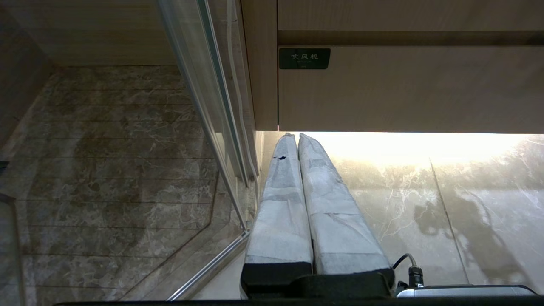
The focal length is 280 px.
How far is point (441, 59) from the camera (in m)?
0.513
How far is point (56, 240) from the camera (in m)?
0.718
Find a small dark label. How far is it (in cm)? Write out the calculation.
Pixel: (297, 58)
Opposite edges: (279, 58), (329, 58)
Span in the image = 329 − 279 = 50 px
Actual span ≈ 9.3 cm
Distance from the camera = focal length × actual span / span in the image = 280 × 9.3 / 50 = 52.1 cm
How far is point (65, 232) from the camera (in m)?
0.730
